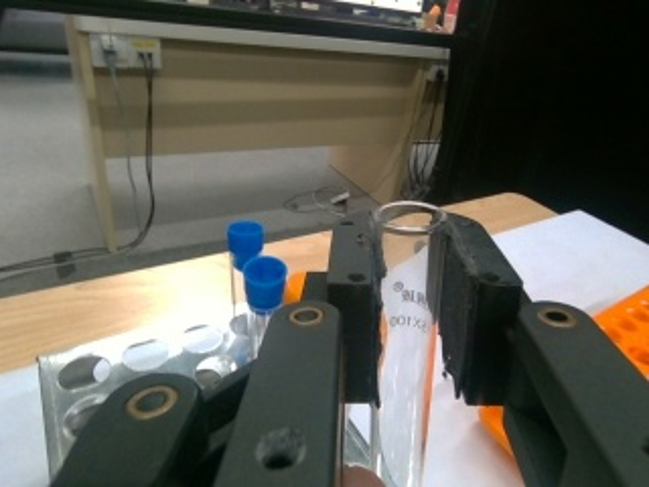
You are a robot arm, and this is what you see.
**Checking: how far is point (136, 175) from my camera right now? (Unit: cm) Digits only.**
153.4

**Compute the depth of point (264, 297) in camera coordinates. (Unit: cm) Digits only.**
16.4

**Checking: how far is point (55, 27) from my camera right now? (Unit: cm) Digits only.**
339.4

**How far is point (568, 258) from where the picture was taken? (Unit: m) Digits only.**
0.461

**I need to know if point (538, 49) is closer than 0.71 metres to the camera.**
Nope

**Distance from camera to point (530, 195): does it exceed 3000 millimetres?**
Nope

